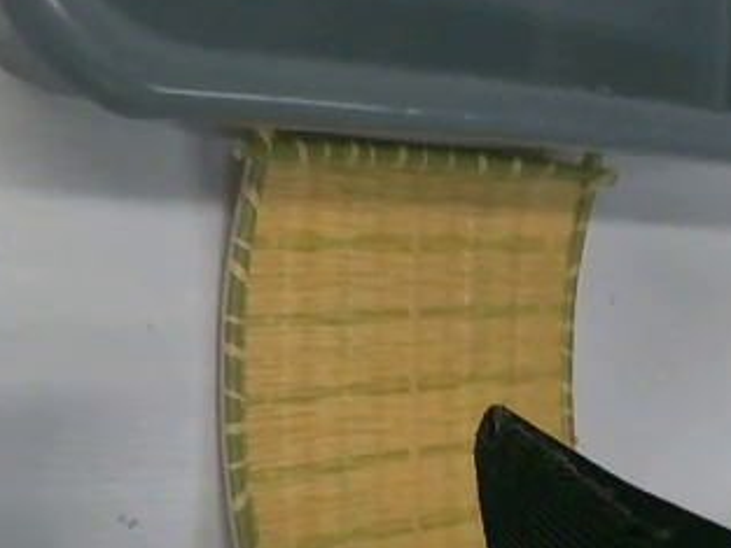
In terms of distance to the camera, between point 143,54 and point 230,371 the larger belongs to point 230,371.
In terms of distance to the camera, between point 360,243 and point 680,388 the larger belongs to point 680,388.
In terms of distance to the camera, between point 239,12 and point 103,10 the larger belongs to point 239,12.
Point 680,388 and point 297,283 sit about 286 mm from each other.
Point 230,371 and point 360,243 are 89 mm apart.
Point 297,283 lies at roughly 404 mm from the camera.
